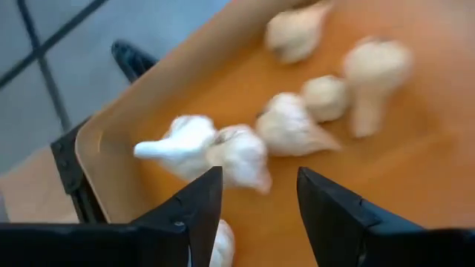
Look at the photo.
**Question:** how much to nudge the hand left or right for the orange tray at column 415, row 178
Roughly is fine. Answer in a sentence.
**Answer:** Measured left/right from the fingertips, the orange tray at column 415, row 178 sits 12 cm to the right.

**Question:** Along the direction of approach, how far does the orange tray at column 415, row 178 lie ahead of the tips? Roughly is fine. Answer in a sentence.
**Answer:** Depth-wise, along the approach, the orange tray at column 415, row 178 lies in front of the fingers by 6 cm.

**Question:** Going by the picture from the wrist, should the gripper shift up or shift down to point at the orange tray at column 415, row 178? Answer in a sentence.
**Answer:** Judging by the wrist camera, the tool tip reaches alignment with the orange tray at column 415, row 178 by moving down.

